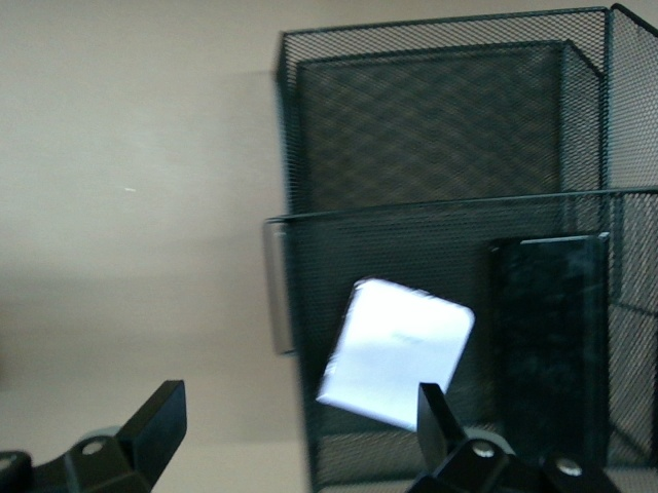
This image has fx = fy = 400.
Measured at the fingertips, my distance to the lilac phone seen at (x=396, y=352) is 0.097 metres.
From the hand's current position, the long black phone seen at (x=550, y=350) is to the right.
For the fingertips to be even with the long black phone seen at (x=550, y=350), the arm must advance 0.082 metres.
